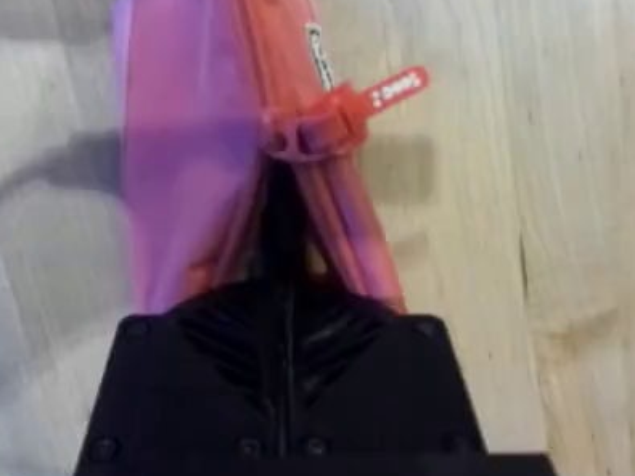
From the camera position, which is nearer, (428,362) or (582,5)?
(428,362)

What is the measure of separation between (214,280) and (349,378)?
2.59 inches

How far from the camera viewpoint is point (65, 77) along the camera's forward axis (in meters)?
0.231

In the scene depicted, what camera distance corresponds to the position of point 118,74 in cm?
23.4

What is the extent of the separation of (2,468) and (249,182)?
18.0cm

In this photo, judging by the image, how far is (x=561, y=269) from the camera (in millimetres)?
292

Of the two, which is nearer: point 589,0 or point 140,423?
point 140,423

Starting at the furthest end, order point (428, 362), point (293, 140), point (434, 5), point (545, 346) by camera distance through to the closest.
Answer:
1. point (545, 346)
2. point (434, 5)
3. point (293, 140)
4. point (428, 362)

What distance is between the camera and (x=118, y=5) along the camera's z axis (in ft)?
0.751

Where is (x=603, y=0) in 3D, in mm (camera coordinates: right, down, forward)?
(129, -107, 275)

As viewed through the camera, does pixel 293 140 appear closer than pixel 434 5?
Yes

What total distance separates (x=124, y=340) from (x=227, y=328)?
29mm

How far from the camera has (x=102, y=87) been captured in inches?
9.22

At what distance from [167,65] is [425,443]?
0.141 metres

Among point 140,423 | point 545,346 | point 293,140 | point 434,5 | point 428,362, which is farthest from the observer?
point 545,346

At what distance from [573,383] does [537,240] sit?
78 millimetres

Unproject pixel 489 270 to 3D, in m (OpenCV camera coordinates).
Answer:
(0.081, 0.016, 0.284)

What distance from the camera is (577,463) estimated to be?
0.314 meters

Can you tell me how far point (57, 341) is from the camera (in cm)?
24.6

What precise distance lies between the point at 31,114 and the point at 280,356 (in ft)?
0.490

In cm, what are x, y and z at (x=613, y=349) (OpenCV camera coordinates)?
(14.8, 5.6, 30.6)

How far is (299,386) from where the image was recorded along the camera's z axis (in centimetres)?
15.0

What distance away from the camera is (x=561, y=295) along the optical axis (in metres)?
0.295
